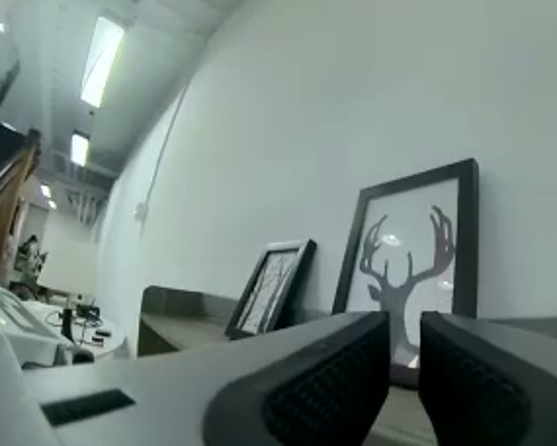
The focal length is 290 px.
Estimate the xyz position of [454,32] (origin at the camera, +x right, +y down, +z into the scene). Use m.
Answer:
(0.216, -0.257, 0.290)

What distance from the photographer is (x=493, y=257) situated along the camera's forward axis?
21.2 cm

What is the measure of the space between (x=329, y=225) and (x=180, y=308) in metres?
0.396

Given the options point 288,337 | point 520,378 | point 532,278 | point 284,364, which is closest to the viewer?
point 520,378

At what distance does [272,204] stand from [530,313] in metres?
0.437

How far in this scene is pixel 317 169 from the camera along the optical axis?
0.463m

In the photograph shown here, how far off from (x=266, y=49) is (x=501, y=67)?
77.9 cm

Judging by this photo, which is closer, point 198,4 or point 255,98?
point 255,98

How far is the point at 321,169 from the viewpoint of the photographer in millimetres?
454

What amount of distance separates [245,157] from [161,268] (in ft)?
1.833

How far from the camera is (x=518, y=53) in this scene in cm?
20.9

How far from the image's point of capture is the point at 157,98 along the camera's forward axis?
270.7 cm

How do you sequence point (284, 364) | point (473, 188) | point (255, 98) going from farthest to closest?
point (255, 98)
point (473, 188)
point (284, 364)

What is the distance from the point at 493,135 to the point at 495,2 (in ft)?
0.692

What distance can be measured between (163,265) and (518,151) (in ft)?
3.478

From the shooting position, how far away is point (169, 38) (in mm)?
1990

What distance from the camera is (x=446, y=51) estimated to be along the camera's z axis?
296 mm

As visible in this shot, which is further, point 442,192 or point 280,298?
point 280,298

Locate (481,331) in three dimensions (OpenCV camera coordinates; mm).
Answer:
(62, 39, 80)

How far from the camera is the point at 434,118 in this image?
0.294 metres

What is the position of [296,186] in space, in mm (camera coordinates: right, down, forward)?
(28, -59, 501)

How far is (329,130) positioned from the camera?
464 millimetres

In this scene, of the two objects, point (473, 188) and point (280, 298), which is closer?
point (473, 188)
